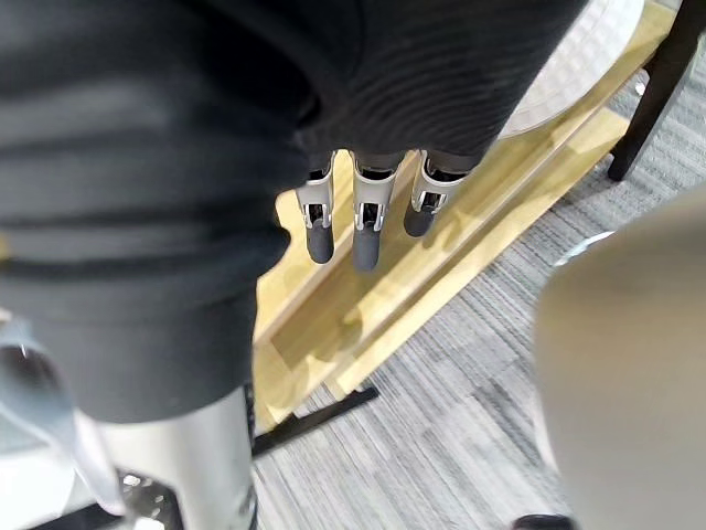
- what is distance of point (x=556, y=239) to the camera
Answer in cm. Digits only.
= 53.1
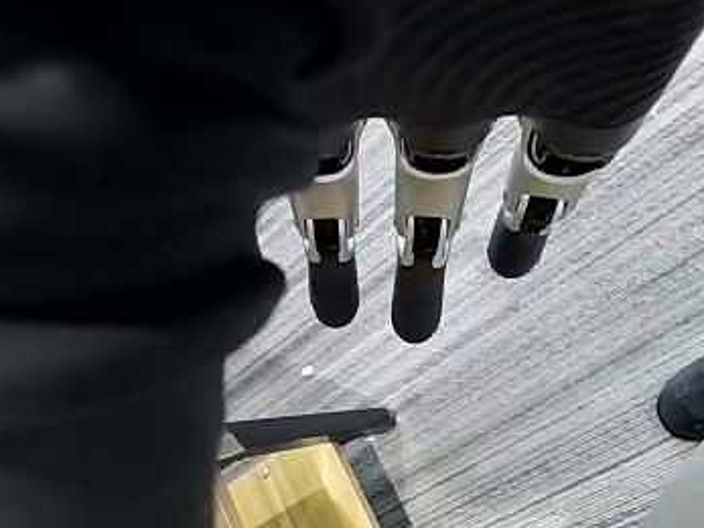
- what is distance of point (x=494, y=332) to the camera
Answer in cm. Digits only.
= 59.3
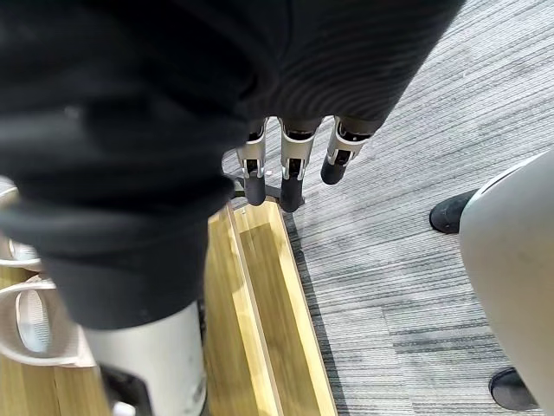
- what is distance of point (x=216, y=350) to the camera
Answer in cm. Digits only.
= 38.1
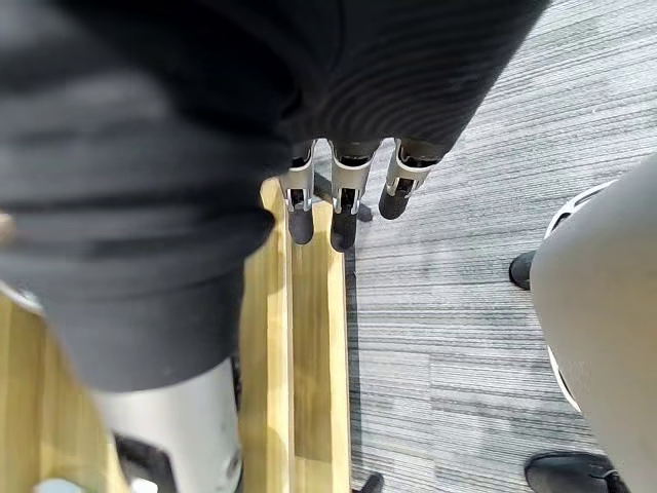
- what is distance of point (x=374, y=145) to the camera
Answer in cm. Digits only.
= 10.9
